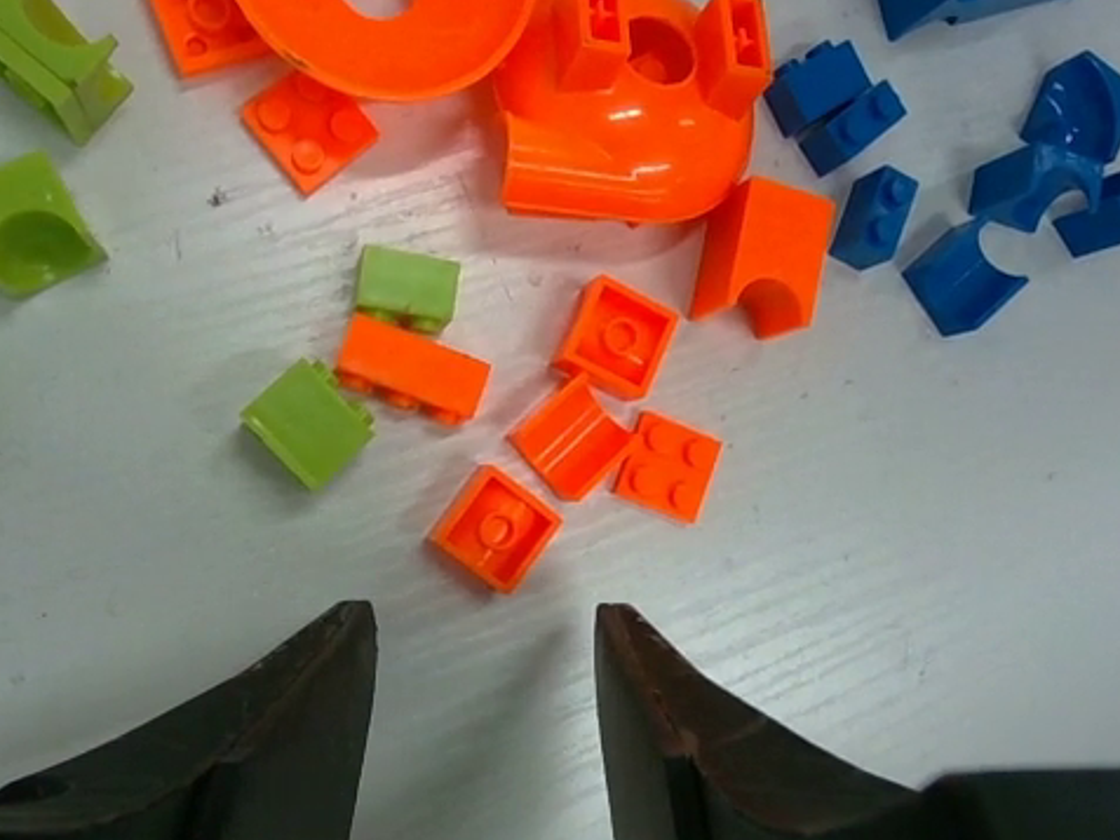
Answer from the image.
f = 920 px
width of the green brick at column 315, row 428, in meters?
0.016 meters.
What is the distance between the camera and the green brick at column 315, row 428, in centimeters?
13.7 centimeters.
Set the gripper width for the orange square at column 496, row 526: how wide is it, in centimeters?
1.7 centimeters.
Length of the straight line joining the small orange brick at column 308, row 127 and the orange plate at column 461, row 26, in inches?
1.1 inches.
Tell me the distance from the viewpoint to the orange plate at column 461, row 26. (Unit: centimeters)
14.3 centimeters.
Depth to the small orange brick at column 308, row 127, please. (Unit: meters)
0.147 meters.
